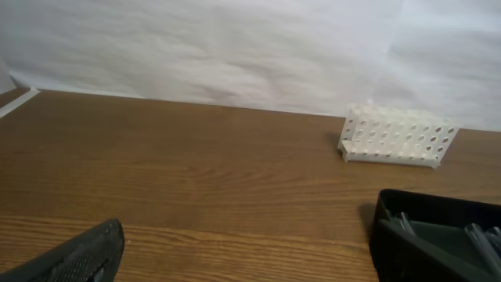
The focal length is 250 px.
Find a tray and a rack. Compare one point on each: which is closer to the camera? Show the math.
Tray: pixel (438, 234), depth ≈ 32.9 cm
Rack: pixel (398, 137), depth ≈ 45.0 cm
Comparison: 32.9 < 45.0
Closer: tray
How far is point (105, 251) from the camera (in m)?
0.087
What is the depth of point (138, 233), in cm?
29.6
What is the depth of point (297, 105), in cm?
63.0
